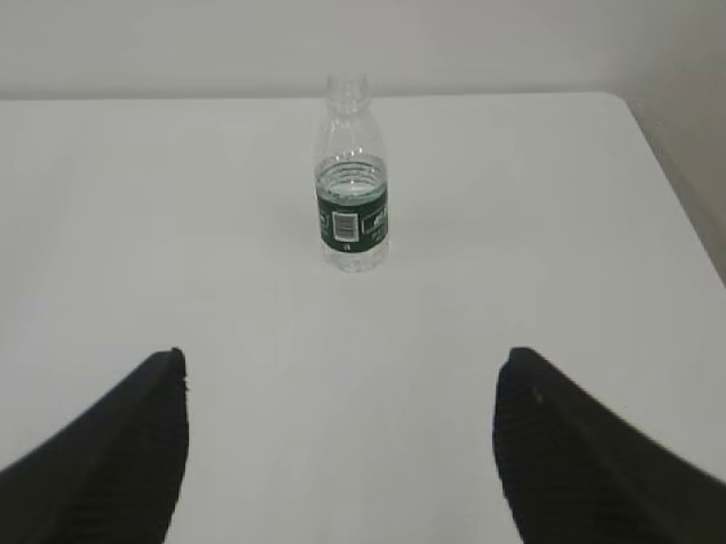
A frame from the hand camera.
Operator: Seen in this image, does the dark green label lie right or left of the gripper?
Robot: right
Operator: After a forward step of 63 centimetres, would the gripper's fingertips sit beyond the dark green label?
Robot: yes
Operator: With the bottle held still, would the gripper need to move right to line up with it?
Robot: yes
